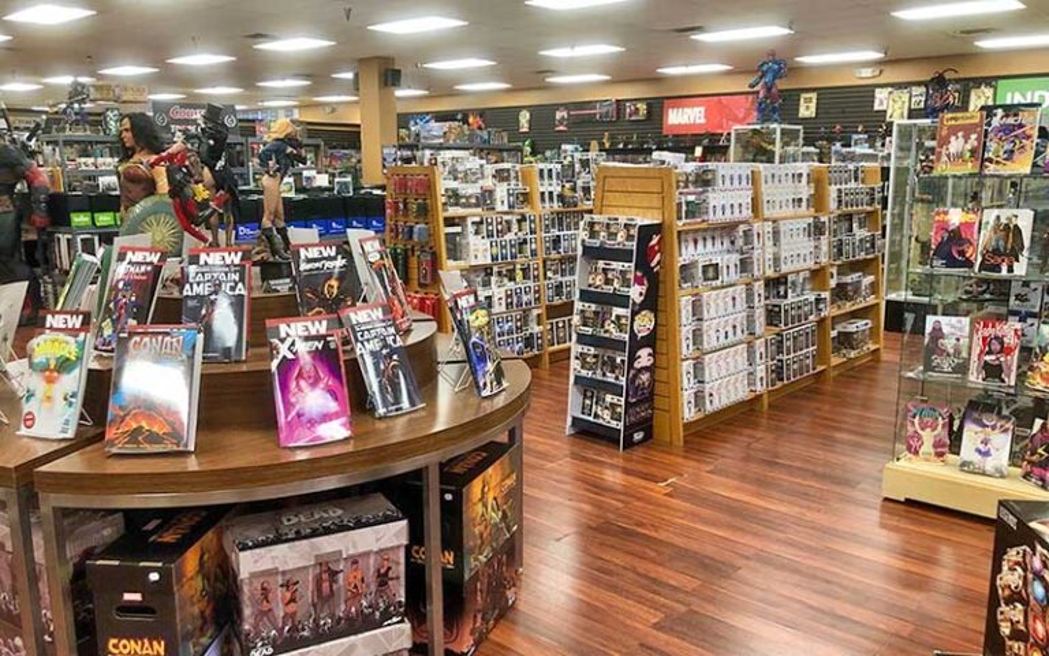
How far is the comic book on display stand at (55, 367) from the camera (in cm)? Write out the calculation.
Edge pixels: (62, 310), (48, 439)
Real span: about 35.3 cm
Span in the image = sqrt((62 - 48)^2 + (439 - 310)^2) = 130 px
Focal length: about 830 px
Depth = focal length * real span / span in the image = 830 * 35.3 / 130 = 225.4 cm
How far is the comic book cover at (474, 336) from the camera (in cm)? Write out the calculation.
Edge pixels: (463, 289), (491, 396)
Real span: about 36.9 cm
Span in the image = sqrt((491 - 463)^2 + (396 - 289)^2) = 111 px
Depth = focal length * real span / span in the image = 830 * 36.9 / 111 = 275.9 cm
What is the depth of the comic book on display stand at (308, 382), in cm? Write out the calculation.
Edge pixels: (301, 317), (315, 445)
Real span: about 35.6 cm
Span in the image = sqrt((315 - 301)^2 + (445 - 317)^2) = 129 px
Depth = focal length * real span / span in the image = 830 * 35.6 / 129 = 229.1 cm
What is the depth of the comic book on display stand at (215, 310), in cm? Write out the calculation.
Edge pixels: (217, 247), (213, 362)
Real span: about 34.5 cm
Span in the image = sqrt((217 - 213)^2 + (362 - 247)^2) = 115 px
Depth = focal length * real span / span in the image = 830 * 34.5 / 115 = 249.0 cm
